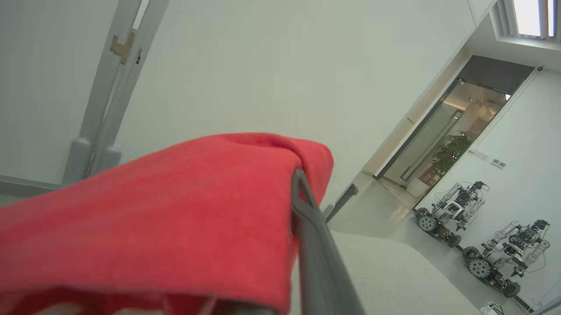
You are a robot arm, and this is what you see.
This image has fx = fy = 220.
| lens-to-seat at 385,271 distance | 0.5 metres |
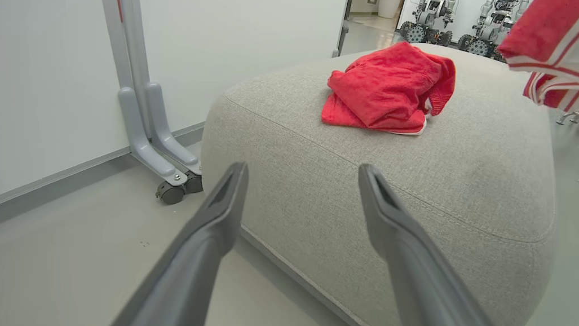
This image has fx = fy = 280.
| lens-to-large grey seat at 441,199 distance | 0.3 metres |
